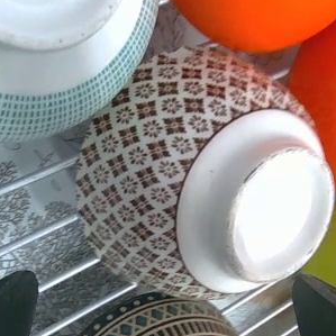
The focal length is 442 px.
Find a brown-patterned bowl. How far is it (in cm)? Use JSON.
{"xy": [199, 193], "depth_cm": 15.1}
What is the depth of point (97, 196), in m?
0.170
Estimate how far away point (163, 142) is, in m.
0.153
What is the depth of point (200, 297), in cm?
18.4
